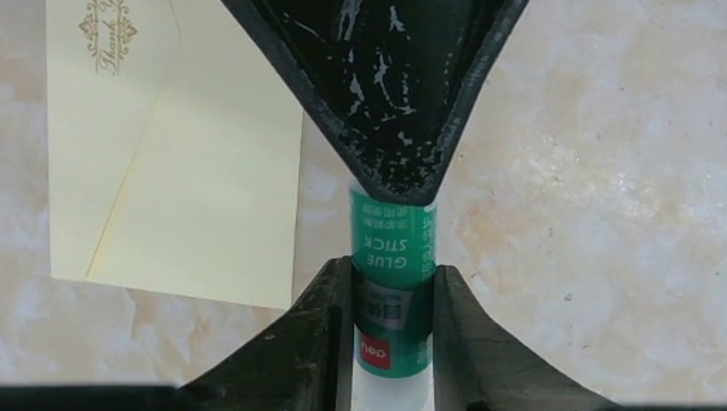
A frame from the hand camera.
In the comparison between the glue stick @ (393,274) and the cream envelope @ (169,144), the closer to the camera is the glue stick.
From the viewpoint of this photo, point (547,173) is 23.8 cm away.
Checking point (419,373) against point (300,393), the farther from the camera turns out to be point (419,373).
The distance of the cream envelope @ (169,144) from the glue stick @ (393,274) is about 16.0 cm.
